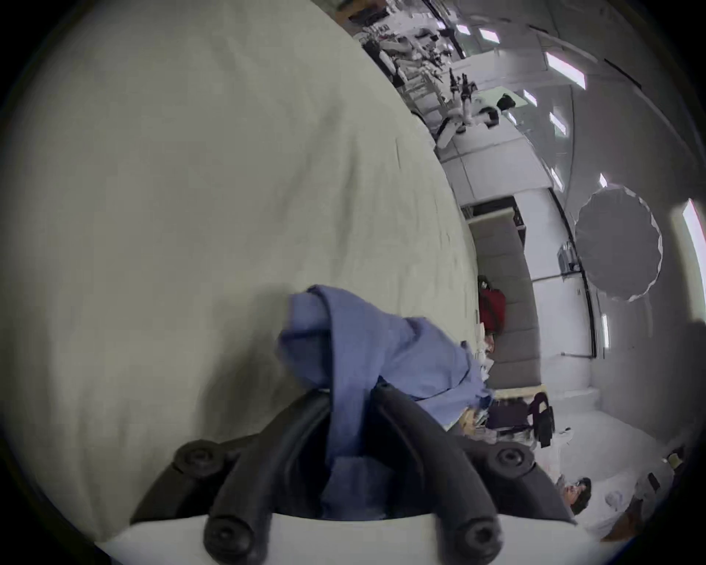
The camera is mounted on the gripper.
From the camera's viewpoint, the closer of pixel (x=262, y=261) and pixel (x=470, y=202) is pixel (x=262, y=261).
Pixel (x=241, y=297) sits 9.4 cm from the camera.
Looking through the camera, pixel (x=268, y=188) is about 11.2 cm away.
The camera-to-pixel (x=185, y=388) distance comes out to 6.3 cm.
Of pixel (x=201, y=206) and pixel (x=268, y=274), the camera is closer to pixel (x=201, y=206).
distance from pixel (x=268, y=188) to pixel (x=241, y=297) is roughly 6.7 cm
